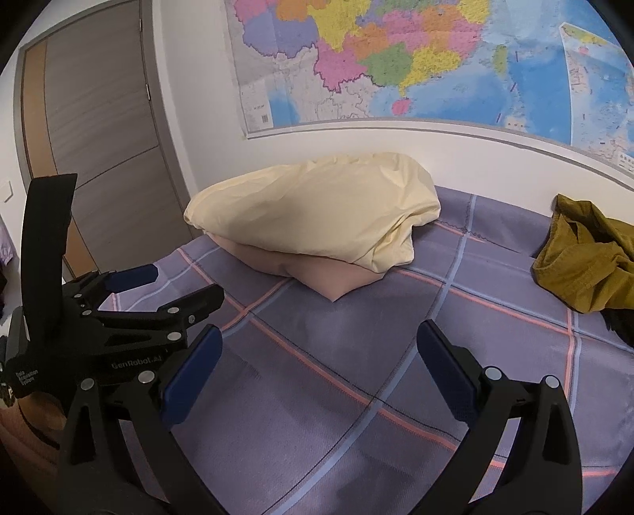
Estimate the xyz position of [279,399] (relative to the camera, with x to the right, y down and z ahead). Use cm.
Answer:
(-2.7, 10.2, 15.4)

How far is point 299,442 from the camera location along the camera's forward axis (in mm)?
123

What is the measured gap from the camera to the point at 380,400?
0.146 metres

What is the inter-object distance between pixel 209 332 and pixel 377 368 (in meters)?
0.134

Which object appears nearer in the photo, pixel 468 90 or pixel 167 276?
pixel 468 90

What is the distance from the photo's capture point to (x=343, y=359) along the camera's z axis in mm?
185

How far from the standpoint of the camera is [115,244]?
0.967 meters

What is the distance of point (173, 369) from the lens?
0.066m

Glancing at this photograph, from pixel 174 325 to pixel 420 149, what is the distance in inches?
14.10

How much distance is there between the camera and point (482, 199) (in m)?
0.287

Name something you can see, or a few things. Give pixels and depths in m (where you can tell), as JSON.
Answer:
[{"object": "bed", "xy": [357, 357], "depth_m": 0.185}, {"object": "door", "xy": [99, 139]}, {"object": "wall map", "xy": [416, 60], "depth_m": 0.224}, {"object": "yellow pillow", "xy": [317, 210], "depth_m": 0.252}, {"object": "olive garment", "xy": [587, 262]}]

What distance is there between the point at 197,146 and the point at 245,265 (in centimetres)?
86.4

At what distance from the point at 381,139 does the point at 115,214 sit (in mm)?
1283

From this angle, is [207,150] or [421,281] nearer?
[421,281]

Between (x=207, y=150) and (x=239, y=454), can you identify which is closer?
(x=239, y=454)

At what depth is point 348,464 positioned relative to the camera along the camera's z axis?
10.7 cm

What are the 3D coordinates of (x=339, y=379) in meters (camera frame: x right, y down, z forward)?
(0.017, 0.091, 0.168)

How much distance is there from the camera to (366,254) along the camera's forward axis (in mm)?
231
